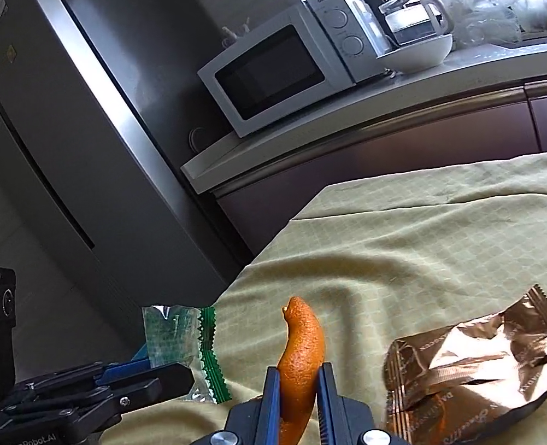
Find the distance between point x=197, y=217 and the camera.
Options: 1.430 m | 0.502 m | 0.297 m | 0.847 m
0.847 m
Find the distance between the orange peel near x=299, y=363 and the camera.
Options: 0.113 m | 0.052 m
0.113 m
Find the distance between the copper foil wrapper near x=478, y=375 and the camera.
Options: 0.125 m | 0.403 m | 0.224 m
0.125 m
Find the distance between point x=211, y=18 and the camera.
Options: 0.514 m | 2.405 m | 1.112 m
1.112 m
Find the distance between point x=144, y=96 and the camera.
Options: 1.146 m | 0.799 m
0.799 m
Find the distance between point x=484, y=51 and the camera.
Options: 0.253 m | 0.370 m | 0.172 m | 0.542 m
0.542 m
